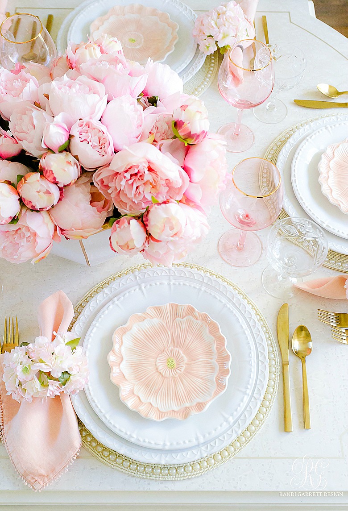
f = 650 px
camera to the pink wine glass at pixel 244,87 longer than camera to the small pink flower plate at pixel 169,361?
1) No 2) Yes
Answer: 2
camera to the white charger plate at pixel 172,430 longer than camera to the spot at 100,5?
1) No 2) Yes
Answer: 1
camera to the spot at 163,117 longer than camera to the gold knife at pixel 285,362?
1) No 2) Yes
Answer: 1
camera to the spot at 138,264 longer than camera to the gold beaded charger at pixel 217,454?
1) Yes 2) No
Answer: 1
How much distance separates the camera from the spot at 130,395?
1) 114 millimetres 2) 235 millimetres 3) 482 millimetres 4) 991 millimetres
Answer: 4
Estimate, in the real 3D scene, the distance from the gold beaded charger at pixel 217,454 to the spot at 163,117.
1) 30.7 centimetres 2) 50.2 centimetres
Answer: 2
